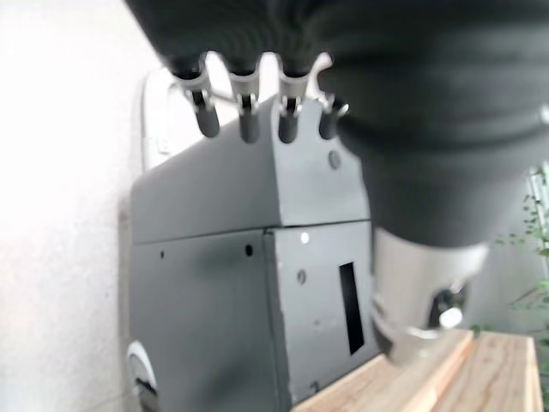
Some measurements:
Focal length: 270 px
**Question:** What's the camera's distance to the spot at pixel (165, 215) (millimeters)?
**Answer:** 370 mm

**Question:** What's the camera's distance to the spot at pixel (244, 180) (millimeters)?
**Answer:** 254 mm

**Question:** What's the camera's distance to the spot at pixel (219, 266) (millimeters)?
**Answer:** 272 mm

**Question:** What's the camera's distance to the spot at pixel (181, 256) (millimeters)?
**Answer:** 330 mm

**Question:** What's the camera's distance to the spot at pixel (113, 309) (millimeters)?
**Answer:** 487 mm

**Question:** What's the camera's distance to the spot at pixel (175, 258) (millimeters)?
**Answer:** 341 mm

